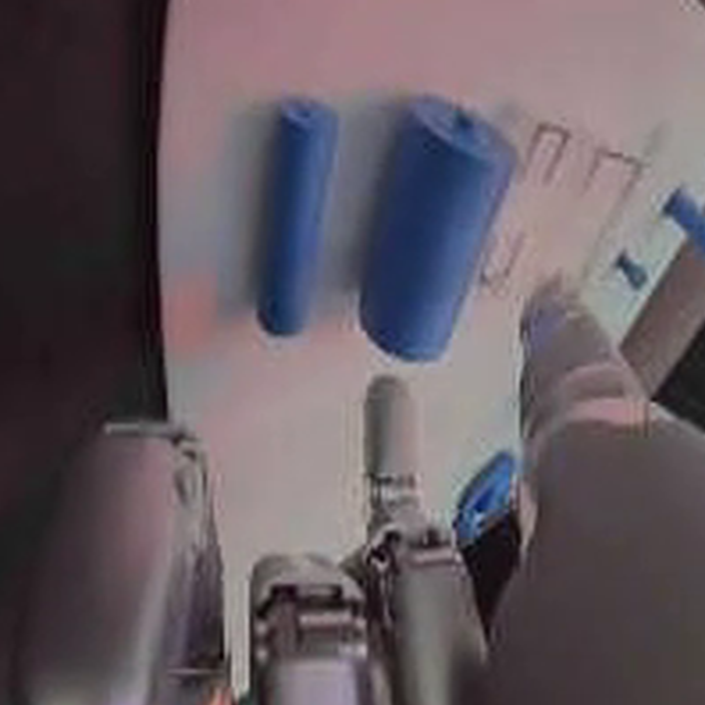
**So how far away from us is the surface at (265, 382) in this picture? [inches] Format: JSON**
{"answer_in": 6.5}

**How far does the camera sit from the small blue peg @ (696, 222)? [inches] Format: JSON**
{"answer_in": 9.4}

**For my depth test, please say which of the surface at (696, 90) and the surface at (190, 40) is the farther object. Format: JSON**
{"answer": "surface at (696, 90)"}

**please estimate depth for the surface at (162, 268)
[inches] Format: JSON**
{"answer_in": 4.8}

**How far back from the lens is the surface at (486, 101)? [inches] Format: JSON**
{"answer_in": 5.9}

